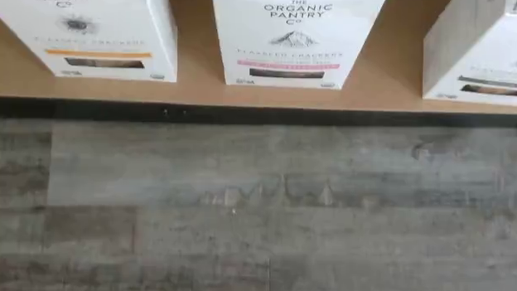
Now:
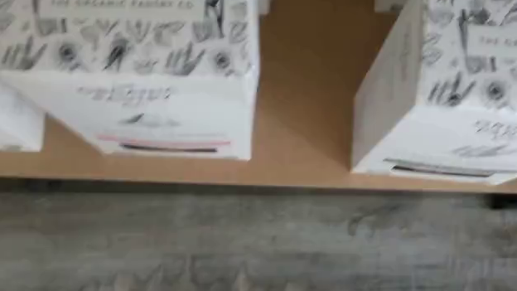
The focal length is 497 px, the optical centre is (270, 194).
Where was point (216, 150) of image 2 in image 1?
[322, 76]
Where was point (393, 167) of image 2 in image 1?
[463, 88]
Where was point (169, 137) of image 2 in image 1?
[297, 58]
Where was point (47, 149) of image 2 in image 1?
[180, 82]
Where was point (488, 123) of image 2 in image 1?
out of view
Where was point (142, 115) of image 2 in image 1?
[291, 34]
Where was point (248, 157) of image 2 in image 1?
[341, 87]
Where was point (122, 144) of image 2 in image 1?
[250, 70]
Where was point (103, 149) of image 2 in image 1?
[227, 80]
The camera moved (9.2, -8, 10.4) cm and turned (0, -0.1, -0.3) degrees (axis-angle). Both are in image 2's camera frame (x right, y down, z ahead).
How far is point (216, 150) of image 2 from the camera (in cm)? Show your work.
Match in image 1: (322, 76)
Lens distortion: small
With the camera's turn undone = (322, 76) rotated by (0, 0.1, 0.3) degrees = (323, 76)
Shift in x = 323 - 216 = 107 px
Pixels from centre = 323 - 270 = 53 px
Depth = (focal length * move right - pixels from centre * move ahead) / shift = (497 * 9.2 - 53 * 10.4) / 107 = (4572.4 - 551.2) / 107 = 4021.2 / 107 = 37.6 cm
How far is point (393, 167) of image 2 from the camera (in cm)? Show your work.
Match in image 1: (463, 88)
Lens distortion: small
With the camera's turn undone = (463, 88) rotated by (0, 0.1, 0.3) degrees = (465, 89)
Shift in y = 89 - 167 = -78 px
Pixels from centre = 89 - 194 = -105 px
Depth = (focal length * move down - pixels from centre * move ahead) / shift = (497 * (-8) - (-105) * 10.4) / (-78) = (-3976 - (-1092)) / (-78) = -2884 / (-78) = 37.0 cm
